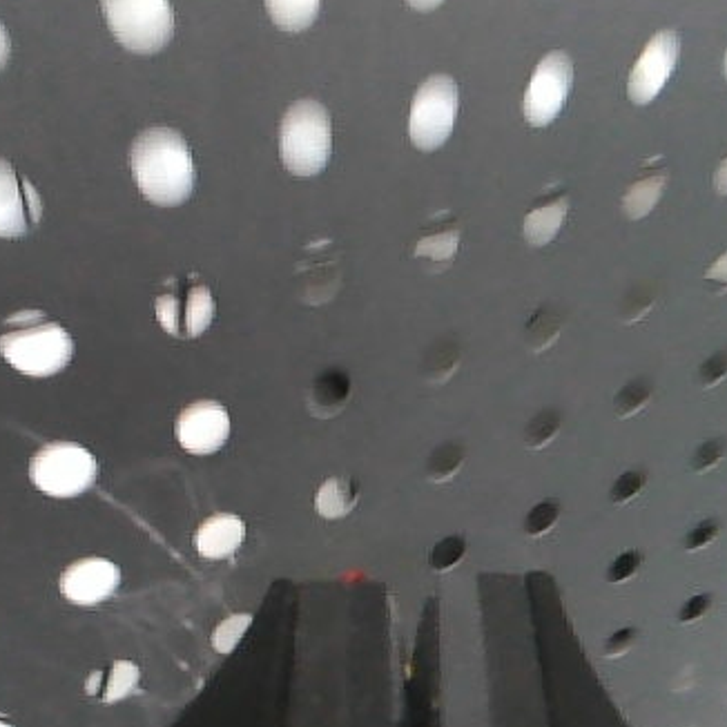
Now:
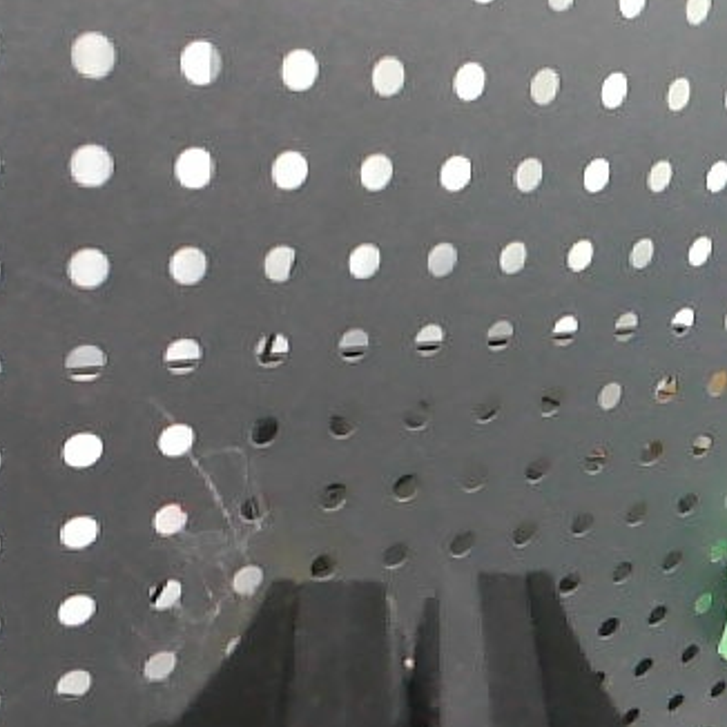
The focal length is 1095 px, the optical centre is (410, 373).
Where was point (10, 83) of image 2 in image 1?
out of view
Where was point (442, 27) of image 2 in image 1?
out of view
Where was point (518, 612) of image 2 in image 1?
on the gripper
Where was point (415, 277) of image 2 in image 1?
[399, 156]
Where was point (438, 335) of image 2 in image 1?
[454, 236]
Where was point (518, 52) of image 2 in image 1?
out of view
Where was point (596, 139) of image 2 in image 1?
out of view
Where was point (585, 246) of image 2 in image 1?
[656, 58]
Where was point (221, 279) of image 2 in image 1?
[83, 218]
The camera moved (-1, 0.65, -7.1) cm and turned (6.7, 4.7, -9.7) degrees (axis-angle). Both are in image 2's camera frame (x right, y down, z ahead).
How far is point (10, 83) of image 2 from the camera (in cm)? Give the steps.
Same point in image 1: out of view, so can't triangulate
Depth by eye ≈ 15.9 cm
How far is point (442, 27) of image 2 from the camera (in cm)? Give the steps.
Same point in image 1: out of view, so can't triangulate
Depth by eye ≈ 18.8 cm
